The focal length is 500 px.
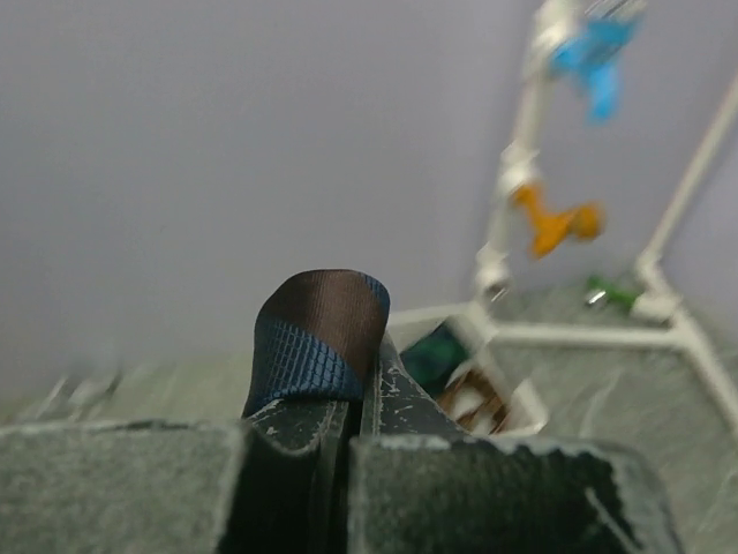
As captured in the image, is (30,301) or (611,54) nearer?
(611,54)

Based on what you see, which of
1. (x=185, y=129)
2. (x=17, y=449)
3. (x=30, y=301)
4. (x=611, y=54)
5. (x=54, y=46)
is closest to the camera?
(x=17, y=449)

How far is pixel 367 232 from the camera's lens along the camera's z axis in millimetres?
676

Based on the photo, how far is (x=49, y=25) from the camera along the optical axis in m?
0.431

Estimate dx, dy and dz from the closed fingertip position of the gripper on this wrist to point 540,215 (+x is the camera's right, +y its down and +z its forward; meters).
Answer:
(0.177, -0.082, 0.358)

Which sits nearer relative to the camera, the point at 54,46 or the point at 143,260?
the point at 54,46

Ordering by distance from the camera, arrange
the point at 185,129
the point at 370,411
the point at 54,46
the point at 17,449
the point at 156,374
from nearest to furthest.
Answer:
the point at 17,449
the point at 370,411
the point at 54,46
the point at 185,129
the point at 156,374

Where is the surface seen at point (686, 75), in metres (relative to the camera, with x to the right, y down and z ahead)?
(0.449, -0.285, 0.680)

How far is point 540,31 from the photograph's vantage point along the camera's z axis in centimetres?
44.7

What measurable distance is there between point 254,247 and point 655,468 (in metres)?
0.594

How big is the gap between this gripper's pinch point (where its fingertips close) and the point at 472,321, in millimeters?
572

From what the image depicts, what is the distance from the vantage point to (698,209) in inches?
34.20

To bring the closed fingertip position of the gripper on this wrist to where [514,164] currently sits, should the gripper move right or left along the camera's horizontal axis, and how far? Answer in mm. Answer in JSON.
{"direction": "right", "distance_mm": 164}

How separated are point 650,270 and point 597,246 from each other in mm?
124

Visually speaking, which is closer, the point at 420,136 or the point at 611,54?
the point at 611,54

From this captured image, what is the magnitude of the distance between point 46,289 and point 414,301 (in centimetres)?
48.9

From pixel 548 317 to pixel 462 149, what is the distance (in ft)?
1.150

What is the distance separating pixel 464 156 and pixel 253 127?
27.2 centimetres

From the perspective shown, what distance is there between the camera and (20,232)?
53.1cm

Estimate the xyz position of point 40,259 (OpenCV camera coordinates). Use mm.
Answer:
(-359, -20, 557)

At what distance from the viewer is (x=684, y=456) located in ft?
2.125

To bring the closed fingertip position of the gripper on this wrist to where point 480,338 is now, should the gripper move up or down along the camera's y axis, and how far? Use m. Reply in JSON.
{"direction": "down", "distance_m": 0.067}

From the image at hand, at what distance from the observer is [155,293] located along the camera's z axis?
630 millimetres

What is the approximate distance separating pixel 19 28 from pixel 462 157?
0.474 metres

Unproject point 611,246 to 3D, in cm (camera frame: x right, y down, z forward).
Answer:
(43.5, -5.5, 87.0)

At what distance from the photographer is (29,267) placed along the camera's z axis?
0.558 m

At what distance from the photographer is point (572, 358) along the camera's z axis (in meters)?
0.764
